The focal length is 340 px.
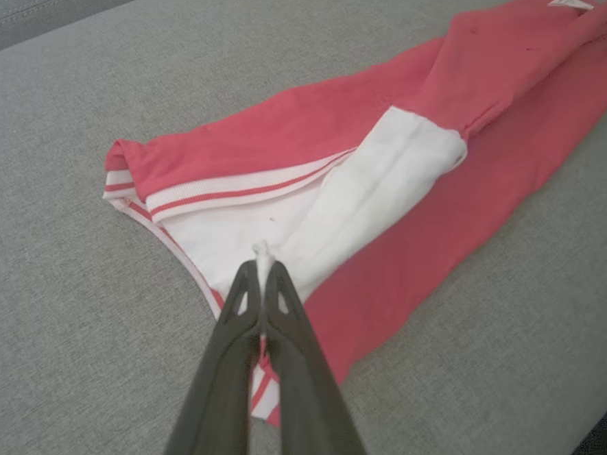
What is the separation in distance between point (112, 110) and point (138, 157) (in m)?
0.084

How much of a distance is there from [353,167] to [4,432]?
0.198 meters

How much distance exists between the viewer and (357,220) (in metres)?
0.134

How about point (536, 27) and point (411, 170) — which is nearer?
point (411, 170)

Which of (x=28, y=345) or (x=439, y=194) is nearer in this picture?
(x=28, y=345)

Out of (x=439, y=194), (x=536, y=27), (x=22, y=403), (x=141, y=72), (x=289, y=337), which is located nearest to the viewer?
(x=289, y=337)

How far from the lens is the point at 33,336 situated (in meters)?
0.149

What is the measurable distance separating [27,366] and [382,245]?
0.630 ft

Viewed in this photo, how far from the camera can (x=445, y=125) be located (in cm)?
20.2

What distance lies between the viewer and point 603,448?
19.4 centimetres

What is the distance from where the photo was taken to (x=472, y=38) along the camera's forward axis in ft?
0.831

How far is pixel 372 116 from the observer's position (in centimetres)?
21.8

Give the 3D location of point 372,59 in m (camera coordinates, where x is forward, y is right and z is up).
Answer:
(0.268, 0.052, 0.129)

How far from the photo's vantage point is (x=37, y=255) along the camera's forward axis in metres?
0.167

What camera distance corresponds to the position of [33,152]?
0.198 metres

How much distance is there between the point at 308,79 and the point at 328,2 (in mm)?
108

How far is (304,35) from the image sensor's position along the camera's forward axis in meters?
0.276

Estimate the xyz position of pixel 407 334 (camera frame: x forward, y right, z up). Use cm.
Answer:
(18.3, 5.5, -5.7)

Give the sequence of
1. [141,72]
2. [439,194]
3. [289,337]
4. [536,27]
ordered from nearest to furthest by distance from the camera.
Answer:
[289,337], [439,194], [141,72], [536,27]

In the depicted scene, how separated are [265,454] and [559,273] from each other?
202 mm

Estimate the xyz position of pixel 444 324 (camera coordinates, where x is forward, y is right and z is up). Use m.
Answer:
(0.189, 0.076, -0.053)

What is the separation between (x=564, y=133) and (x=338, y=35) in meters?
0.179
